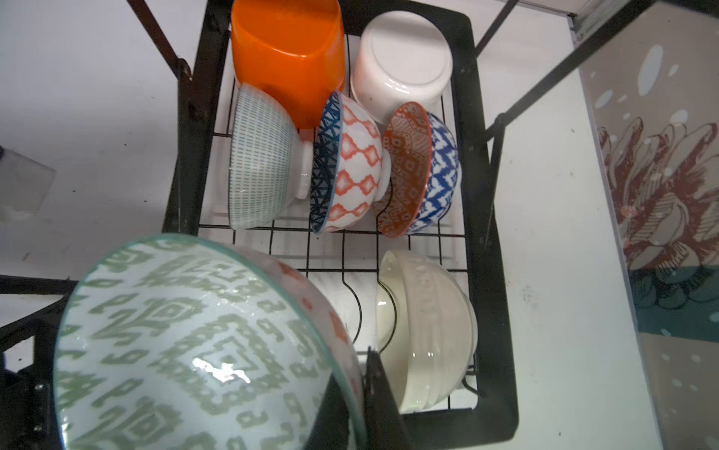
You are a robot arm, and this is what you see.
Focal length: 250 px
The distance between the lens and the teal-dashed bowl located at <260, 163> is 17.0 cm.
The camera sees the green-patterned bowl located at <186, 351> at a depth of 11.7 cm.
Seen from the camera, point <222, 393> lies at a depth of 11.9 cm.
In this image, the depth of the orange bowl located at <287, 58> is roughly 20.3 cm.
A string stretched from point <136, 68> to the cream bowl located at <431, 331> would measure 38.8 cm.
